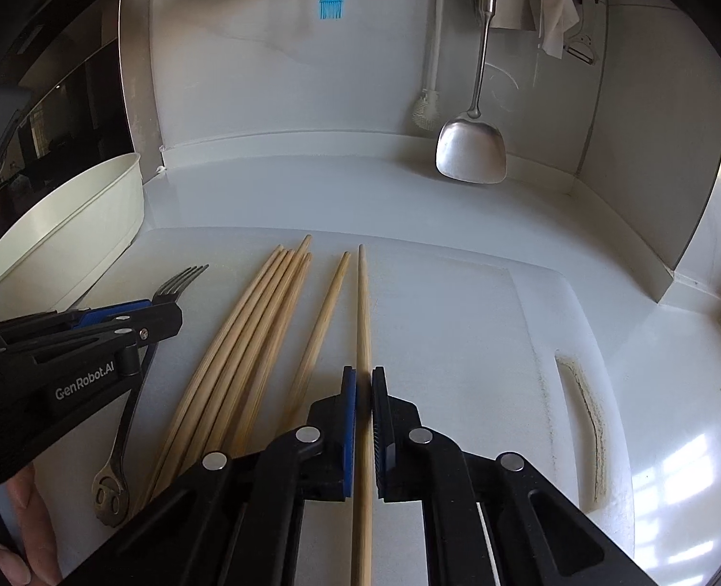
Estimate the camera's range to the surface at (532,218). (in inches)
11.7in

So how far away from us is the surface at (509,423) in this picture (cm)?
11.5cm

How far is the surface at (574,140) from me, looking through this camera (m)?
0.341m

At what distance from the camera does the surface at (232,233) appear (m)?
0.224m

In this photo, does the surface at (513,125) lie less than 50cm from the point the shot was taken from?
yep

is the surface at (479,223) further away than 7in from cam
yep

